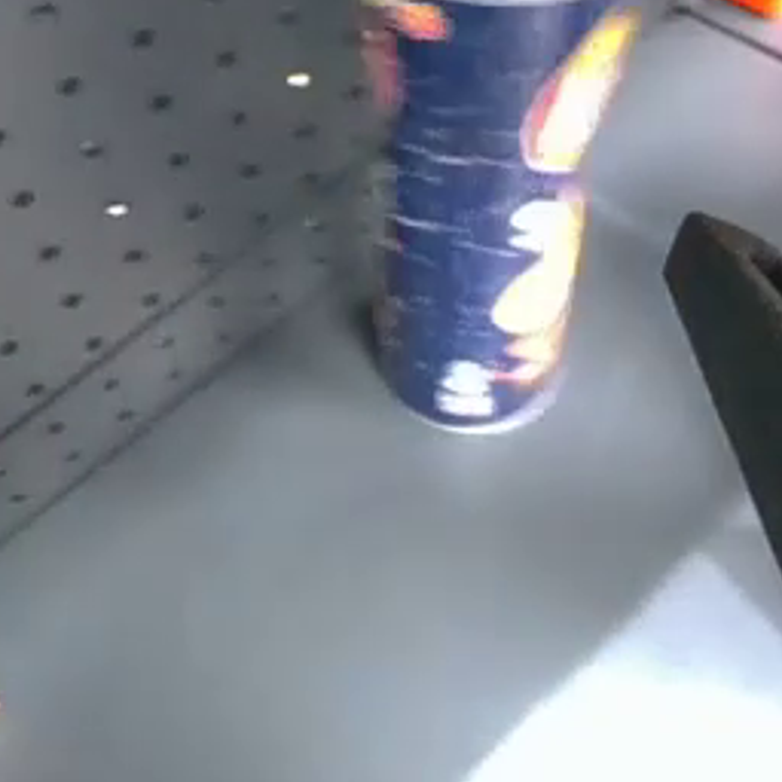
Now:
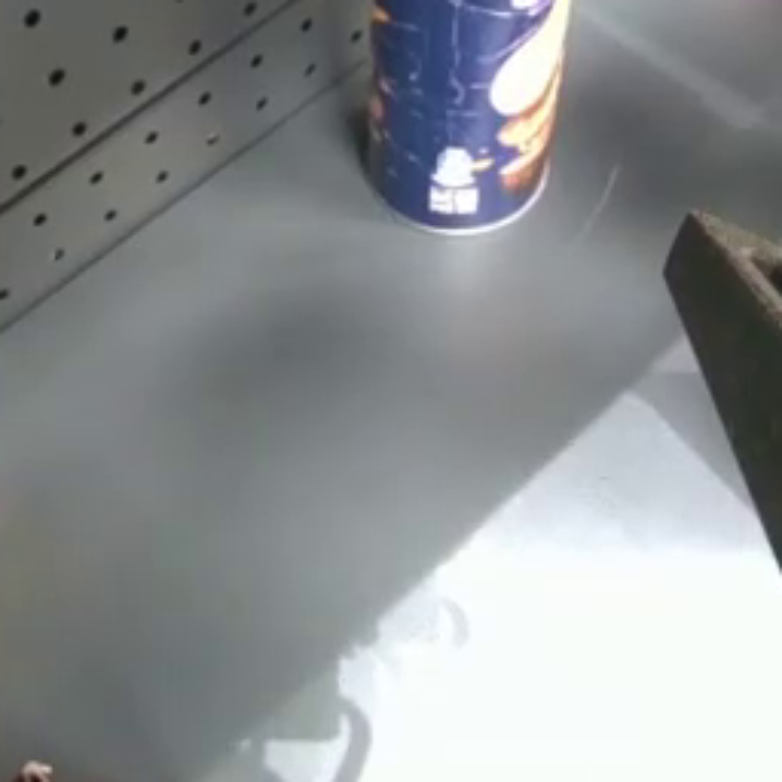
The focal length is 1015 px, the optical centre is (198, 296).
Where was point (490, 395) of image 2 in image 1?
[509, 602]
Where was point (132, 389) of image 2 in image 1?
[149, 595]
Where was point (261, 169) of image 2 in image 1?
[273, 360]
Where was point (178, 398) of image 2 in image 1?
[195, 605]
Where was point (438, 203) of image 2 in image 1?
[453, 405]
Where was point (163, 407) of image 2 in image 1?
[180, 615]
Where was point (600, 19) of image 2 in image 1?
[607, 209]
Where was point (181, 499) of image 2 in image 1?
[200, 715]
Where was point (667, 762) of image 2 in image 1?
out of view
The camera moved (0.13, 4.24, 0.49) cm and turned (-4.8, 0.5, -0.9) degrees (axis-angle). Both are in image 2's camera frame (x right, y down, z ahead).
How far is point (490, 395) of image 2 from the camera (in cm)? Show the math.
Match in image 1: (509, 602)
Lens distortion: small
With the camera's turn undone = (509, 602) rotated by (4.8, -0.5, 0.9) degrees = (489, 515)
Shift in y = 515 − 395 = 120 px
Pixels from centre = 515 − 296 = 219 px
Depth = (focal length × move down − pixels from centre × move ahead) ÷ shift = (1015 × 4.24 − 219 × 0.49) ÷ 120 = (4303.6 − 107.31) ÷ 120 = 4196.29 ÷ 120 = 35.0 cm
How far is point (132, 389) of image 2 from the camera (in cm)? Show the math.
Match in image 1: (149, 595)
Lens distortion: small
With the camera's turn undone = (149, 595) rotated by (4.8, -0.5, 0.9) degrees = (137, 504)
Shift in y = 504 − 389 = 115 px
Pixels from centre = 504 − 296 = 208 px
Depth = (focal length × move down − pixels from centre × move ahead) ÷ shift = (1015 × 4.24 − 208 × 0.49) ÷ 115 = (4303.6 − 101.92) ÷ 115 = 4201.68 ÷ 115 = 36.5 cm
